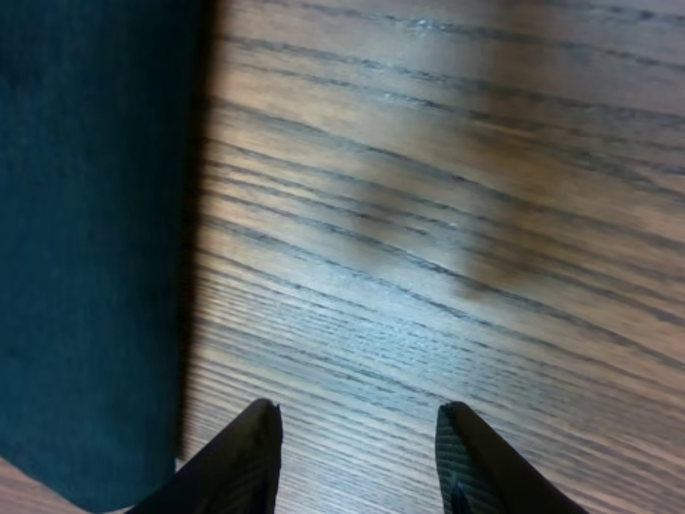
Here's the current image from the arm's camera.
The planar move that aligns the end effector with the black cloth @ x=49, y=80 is 6 centimetres left and 6 centimetres up.
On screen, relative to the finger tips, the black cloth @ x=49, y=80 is higher.
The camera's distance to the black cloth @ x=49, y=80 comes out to 9 centimetres.
